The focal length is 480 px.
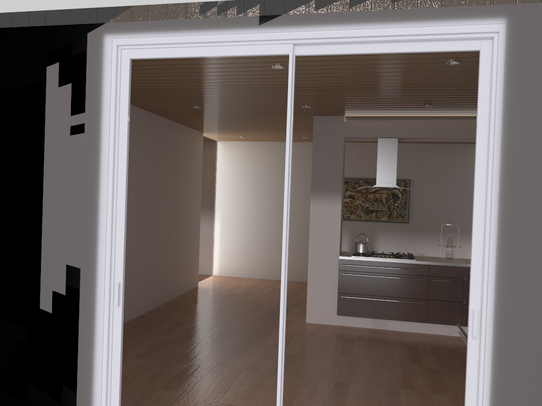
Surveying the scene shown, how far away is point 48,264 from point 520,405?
115 inches

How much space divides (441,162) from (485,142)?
637cm

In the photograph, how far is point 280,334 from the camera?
2.83 metres

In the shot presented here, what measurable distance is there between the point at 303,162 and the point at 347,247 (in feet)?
5.99

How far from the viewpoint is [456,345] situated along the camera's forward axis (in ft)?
18.0

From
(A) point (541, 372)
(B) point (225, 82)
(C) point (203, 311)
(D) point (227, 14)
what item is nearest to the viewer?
(A) point (541, 372)

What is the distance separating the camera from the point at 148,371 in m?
4.34

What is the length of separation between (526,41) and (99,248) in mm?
2740

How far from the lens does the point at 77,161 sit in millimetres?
3069

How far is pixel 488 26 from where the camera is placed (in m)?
2.55

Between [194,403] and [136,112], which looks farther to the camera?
[136,112]

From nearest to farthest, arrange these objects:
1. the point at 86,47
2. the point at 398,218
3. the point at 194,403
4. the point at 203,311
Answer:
the point at 86,47
the point at 194,403
the point at 203,311
the point at 398,218

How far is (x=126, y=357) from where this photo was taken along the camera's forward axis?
15.4ft

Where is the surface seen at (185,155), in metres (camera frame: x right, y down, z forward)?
(-1.36, -0.76, 7.62)

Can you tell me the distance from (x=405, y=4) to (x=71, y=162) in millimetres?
2237

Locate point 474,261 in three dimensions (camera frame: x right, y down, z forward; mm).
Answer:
(1117, 319, 2623)

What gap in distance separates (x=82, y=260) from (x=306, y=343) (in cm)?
305

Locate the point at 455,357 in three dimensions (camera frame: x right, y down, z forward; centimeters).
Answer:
(195, 164, 505)

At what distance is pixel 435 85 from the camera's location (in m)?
4.36

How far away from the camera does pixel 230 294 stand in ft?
25.7

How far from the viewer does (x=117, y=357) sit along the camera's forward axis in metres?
3.05

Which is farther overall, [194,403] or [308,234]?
[308,234]

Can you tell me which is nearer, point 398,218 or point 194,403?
point 194,403
